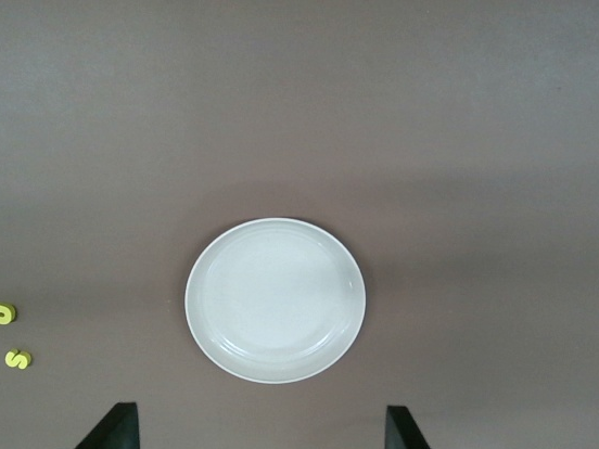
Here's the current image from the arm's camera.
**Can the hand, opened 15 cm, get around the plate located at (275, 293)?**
No.

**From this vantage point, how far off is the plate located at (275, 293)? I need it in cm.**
47.7 cm.

